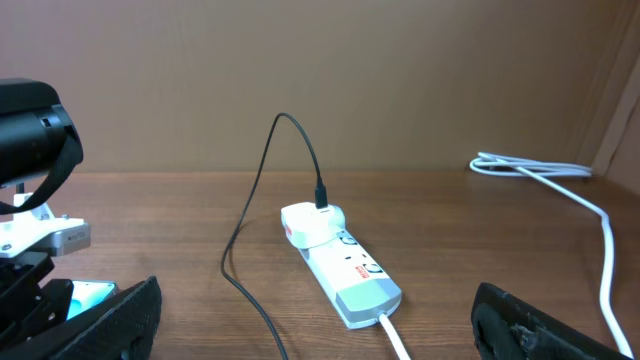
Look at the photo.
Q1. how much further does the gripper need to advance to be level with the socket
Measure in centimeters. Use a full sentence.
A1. Moving straight along its axis, the tool tip reaches the level of the socket after 21 cm.

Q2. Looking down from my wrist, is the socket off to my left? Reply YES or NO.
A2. NO.

